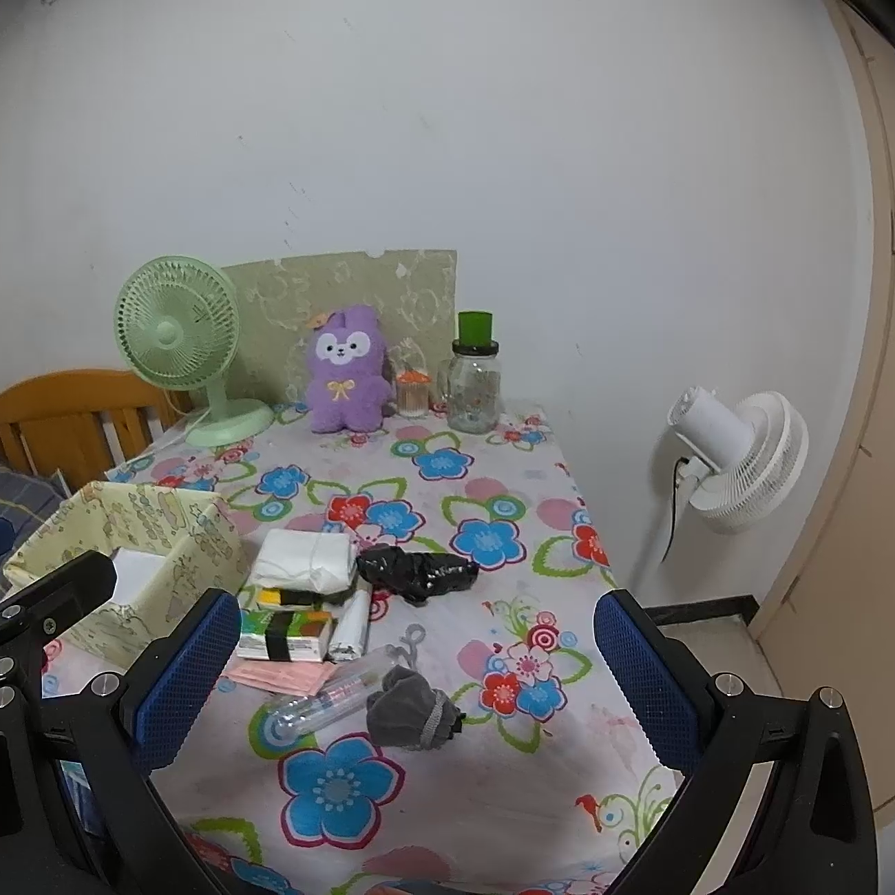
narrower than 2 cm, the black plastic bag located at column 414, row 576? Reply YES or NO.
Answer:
NO.
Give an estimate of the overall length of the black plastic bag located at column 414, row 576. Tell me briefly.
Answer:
Roughly 10.4 cm at its longest.
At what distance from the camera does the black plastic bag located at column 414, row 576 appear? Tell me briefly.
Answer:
That's 36.7 cm.
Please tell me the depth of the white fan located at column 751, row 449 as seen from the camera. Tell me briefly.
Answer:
Its depth is about 56.9 cm.
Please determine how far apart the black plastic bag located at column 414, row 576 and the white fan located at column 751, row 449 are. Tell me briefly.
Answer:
That's roughly 63.0 cm.
